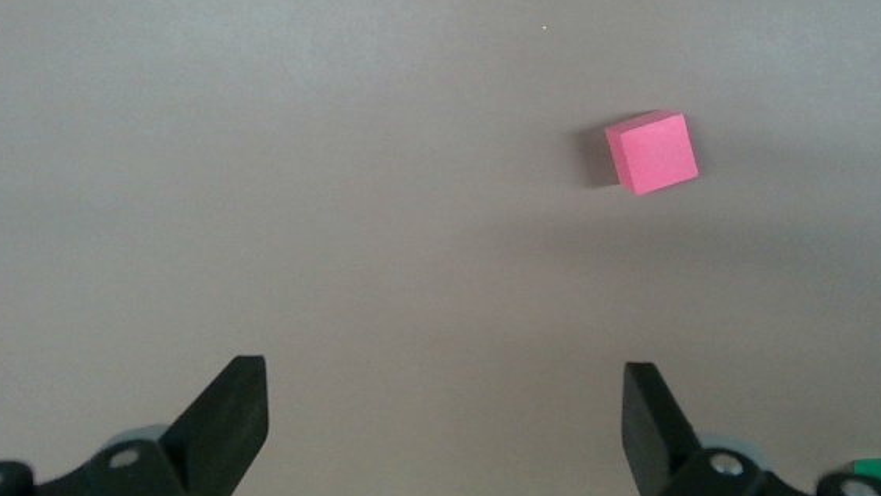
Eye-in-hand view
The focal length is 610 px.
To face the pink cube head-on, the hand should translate 159 millimeters right and 48 millimeters up.
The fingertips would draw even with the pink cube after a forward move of 383 millimeters.
